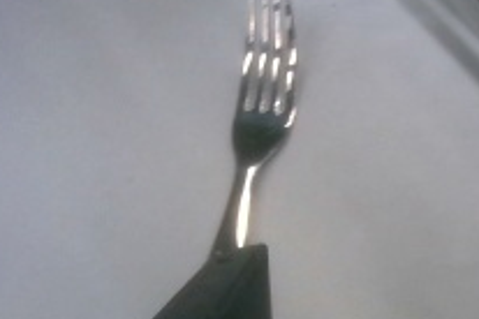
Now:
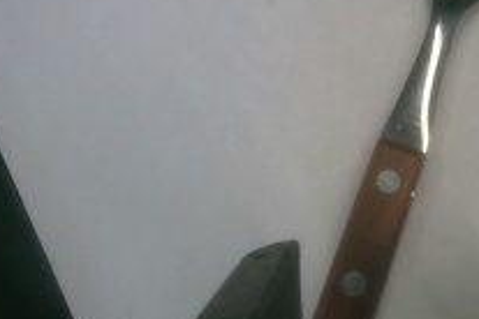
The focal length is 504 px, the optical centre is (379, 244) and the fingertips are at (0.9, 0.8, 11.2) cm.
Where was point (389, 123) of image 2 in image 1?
[220, 238]
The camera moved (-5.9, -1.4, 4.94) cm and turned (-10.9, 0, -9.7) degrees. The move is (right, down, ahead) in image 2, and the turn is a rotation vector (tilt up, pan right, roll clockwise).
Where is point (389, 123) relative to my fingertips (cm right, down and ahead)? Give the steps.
Same point in image 1: (220, 238)
Lens distortion: small
Without the rotation = (220, 238) rotated by (10.9, 0, 9.7) degrees = (228, 113)
Shift in x = 228 − 389 = -161 px
Pixels from centre = 228 − 379 = -151 px
Depth = (focal length × move right − pixels from centre × move ahead) / shift = (504 × (-5.9) − (-151) × 4.94) / (-161) = (-2973.6 − (-745.94)) / (-161) = -2227.66 / (-161) = 13.8 cm
Right of the camera = (x − centre x) × depth / focal length = (389 − 379) × 13.8 / 504 = 0.3 cm
Down from the camera = (y − centre y) × depth / focal length = (123 − 244) × 13.8 / 504 = -3.3 cm
From the fingertips = (right, down, depth) − fingertips = (0.3, -3.3, 13.8) − (0.9, 0.8, 11.2) = (-0.6, -4.1, 2.6) cm
Would the fingertips close on that exact spot? no
